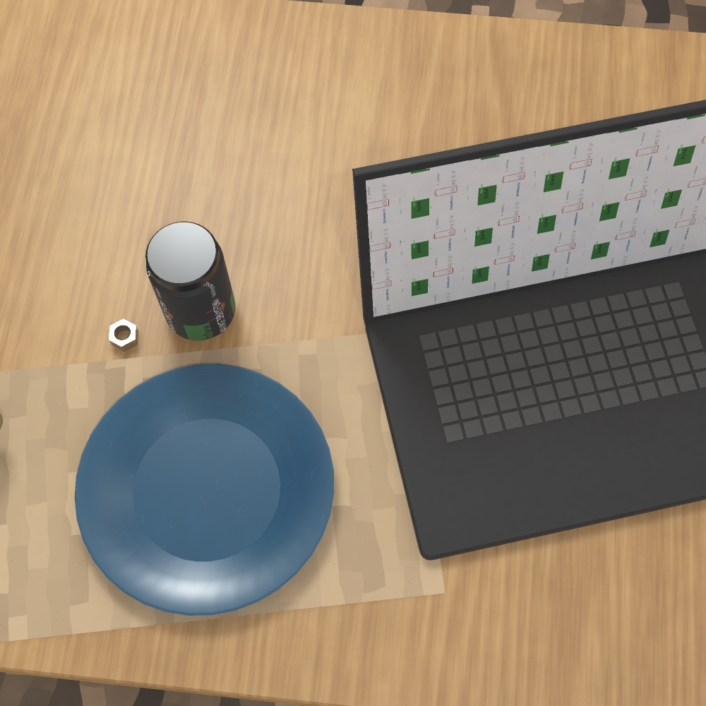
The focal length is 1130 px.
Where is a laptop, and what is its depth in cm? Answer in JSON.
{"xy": [541, 325], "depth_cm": 109.8}
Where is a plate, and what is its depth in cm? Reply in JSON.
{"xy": [204, 489], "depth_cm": 104.9}
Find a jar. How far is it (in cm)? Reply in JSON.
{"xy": [190, 280], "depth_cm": 99.8}
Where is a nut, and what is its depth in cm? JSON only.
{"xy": [118, 329], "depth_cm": 111.0}
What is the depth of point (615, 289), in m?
1.113
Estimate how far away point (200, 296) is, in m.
1.018
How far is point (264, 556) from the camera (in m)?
1.019
